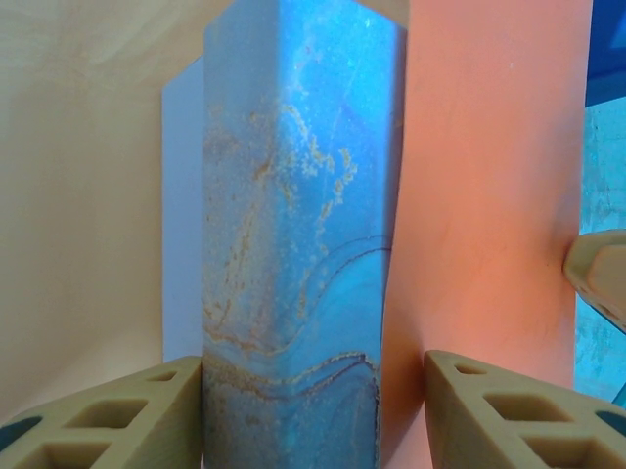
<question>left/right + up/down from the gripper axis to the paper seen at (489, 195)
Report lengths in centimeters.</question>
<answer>5.0 cm to the right, 3.4 cm up</answer>
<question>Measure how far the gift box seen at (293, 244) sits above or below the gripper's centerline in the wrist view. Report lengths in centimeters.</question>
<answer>4.3 cm up</answer>
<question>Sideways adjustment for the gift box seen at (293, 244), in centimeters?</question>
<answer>0.3 cm to the left</answer>
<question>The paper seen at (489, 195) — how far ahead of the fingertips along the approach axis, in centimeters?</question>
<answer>Approximately 3.2 cm</answer>
